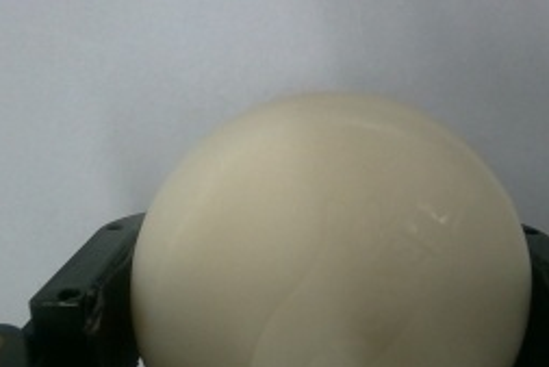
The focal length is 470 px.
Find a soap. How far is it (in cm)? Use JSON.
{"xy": [333, 274], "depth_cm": 6.0}
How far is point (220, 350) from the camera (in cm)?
6.3
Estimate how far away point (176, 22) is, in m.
0.108
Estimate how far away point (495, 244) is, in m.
0.063
